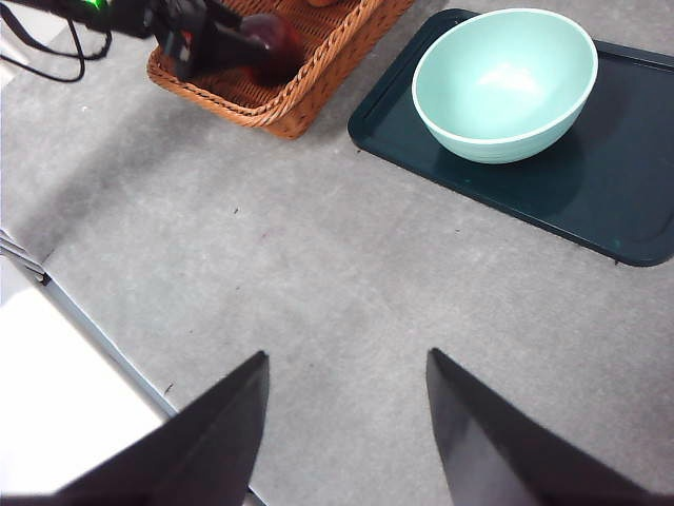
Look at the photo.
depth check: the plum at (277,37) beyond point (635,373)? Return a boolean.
true
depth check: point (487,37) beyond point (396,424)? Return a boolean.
true
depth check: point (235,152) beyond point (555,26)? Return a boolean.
true
